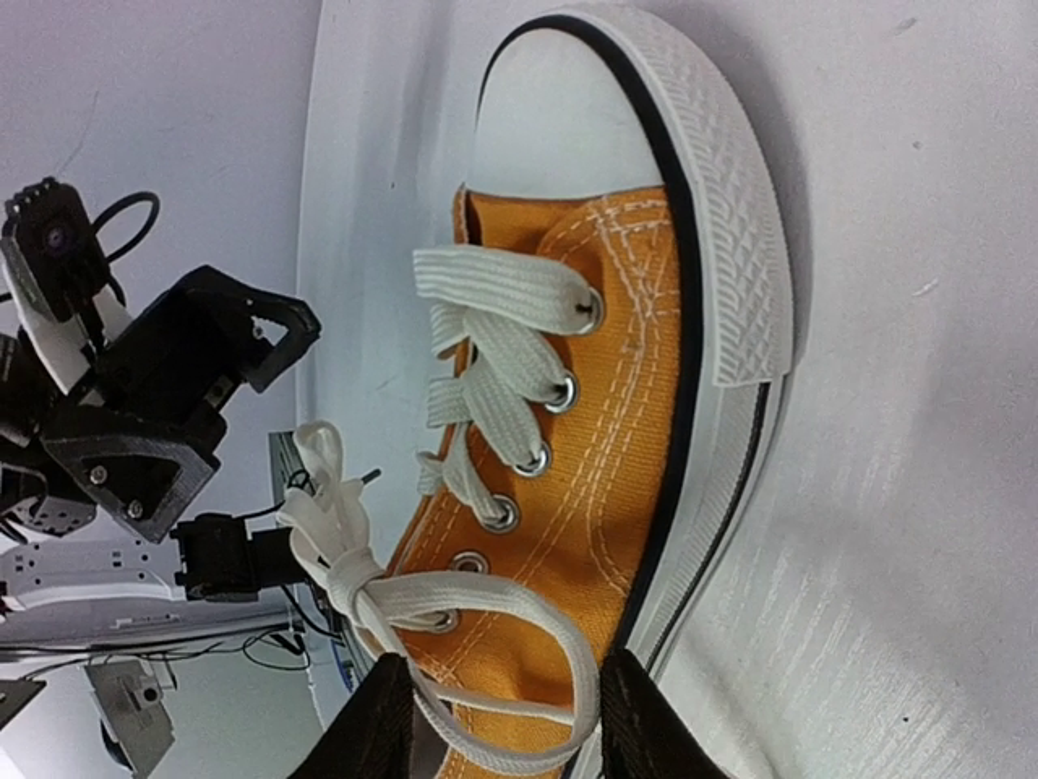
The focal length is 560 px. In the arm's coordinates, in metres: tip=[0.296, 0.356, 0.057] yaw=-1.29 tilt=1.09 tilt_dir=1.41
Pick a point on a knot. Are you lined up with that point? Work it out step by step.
Knot: at (354, 568)
Going straight down, the gripper lands at: (670, 614)
Offset right in the picture ~ -0.047 m
Offset up in the picture ~ 0.006 m
Picture right, in the arm's axes = (cos(yaw), sin(yaw)) = (cos(-1.29), sin(-1.29)) = (0.277, -0.961)
Picture up, in the arm's axes = (-sin(yaw), cos(yaw)) = (0.961, 0.277)
Move = offset right * picture right + offset up * picture up = -0.047 * (0.277, -0.961) + 0.006 * (0.961, 0.277) = (-0.007, 0.047) m
New position = tip + move = (0.296, 0.356) + (-0.007, 0.047) = (0.289, 0.403) m
Length of the move = sqrt((-0.007)**2 + 0.047**2) = 0.048 m
Lined up (within 0.02 m)? 0.048 >= 0.02, so no
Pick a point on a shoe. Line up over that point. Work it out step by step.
Shoe: at (610, 299)
Going straight down, the gripper lands at: (670, 614)
Offset right in the picture ~ -0.001 m
Offset up in the picture ~ 0.067 m
Picture right, in the arm's axes = (cos(yaw), sin(yaw)) = (cos(-1.29), sin(-1.29)) = (0.277, -0.961)
Picture up, in the arm's axes = (-sin(yaw), cos(yaw)) = (0.961, 0.277)
Move = offset right * picture right + offset up * picture up = -0.001 * (0.277, -0.961) + 0.067 * (0.961, 0.277) = (0.064, 0.020) m
New position = tip + move = (0.296, 0.356) + (0.064, 0.020) = (0.360, 0.376) m
Length of the move = sqrt(0.064**2 + 0.020**2) = 0.067 m
Lined up before the move (within 0.02 m)? 0.067 >= 0.02, so no
